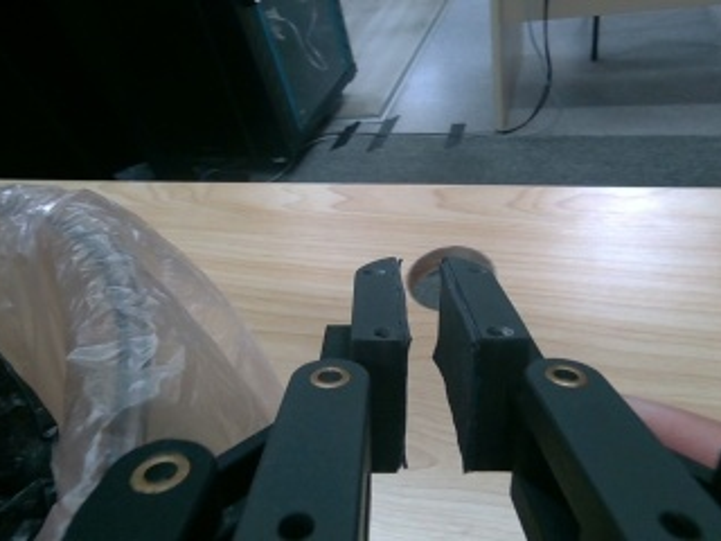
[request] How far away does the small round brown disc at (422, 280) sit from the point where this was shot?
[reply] That's 28.2 cm.
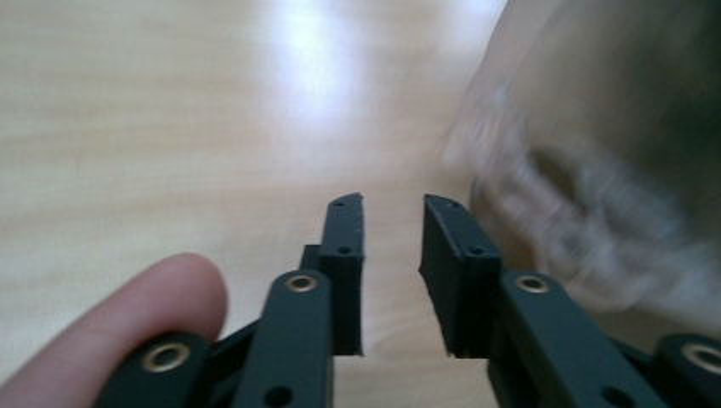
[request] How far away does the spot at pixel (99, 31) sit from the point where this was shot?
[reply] That's 22.0 cm.
